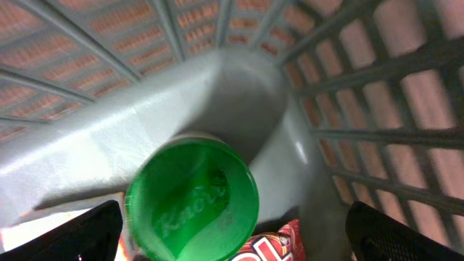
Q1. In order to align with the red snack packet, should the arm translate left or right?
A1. right

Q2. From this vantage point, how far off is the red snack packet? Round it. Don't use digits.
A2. eight inches

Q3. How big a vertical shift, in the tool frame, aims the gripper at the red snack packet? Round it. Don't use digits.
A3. down: four inches

